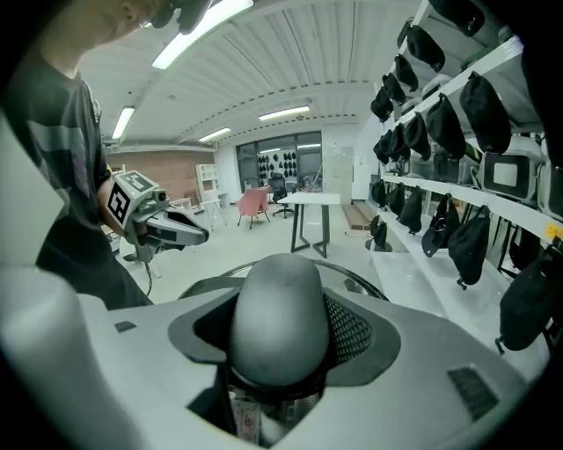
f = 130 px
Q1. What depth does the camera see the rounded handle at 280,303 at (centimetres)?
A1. Roughly 8.1 cm.

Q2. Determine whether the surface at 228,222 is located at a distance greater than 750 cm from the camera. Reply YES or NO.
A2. NO

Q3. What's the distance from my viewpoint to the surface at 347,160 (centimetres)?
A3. The depth is 347.8 cm.

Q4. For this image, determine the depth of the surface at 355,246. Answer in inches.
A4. Close to 72.1 in.

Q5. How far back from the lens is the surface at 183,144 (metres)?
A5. The surface at 183,144 sits about 3.738 m away.

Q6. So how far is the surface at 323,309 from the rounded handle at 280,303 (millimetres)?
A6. Somewhere around 33 mm.

